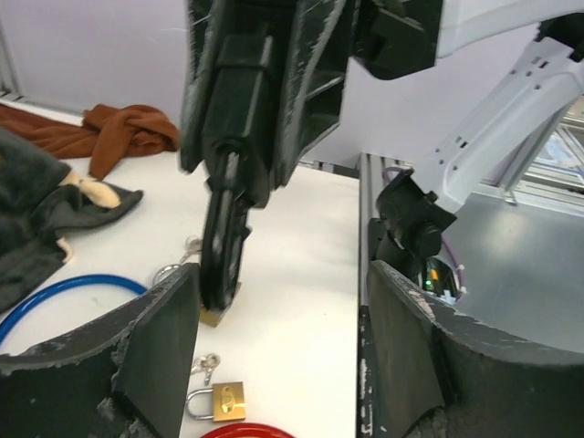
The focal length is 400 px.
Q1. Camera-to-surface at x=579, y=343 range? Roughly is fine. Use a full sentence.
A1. From where the picture was taken, the surface at x=579, y=343 is about 53 centimetres away.

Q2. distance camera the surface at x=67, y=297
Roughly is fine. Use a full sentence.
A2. The surface at x=67, y=297 lies at roughly 45 centimetres from the camera.

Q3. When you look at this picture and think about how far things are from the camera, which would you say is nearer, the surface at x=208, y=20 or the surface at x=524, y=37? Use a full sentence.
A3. Looking at the surface at x=208, y=20 and the surface at x=524, y=37, the camera sits closer to the surface at x=208, y=20.

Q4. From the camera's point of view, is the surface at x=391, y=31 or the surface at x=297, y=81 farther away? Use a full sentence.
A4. Of the surface at x=297, y=81 and the surface at x=391, y=31, the more remote from the camera is the surface at x=391, y=31.

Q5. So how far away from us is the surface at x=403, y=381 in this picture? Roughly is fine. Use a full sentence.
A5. The distance between the camera and the surface at x=403, y=381 comes out to 10 centimetres.

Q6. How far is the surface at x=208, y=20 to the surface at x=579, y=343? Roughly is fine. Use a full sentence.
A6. The surface at x=579, y=343 lies at a distance from the surface at x=208, y=20 of about 61 centimetres.

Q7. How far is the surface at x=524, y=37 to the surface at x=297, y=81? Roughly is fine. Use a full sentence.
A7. The distance from the surface at x=524, y=37 to the surface at x=297, y=81 is 65 centimetres.

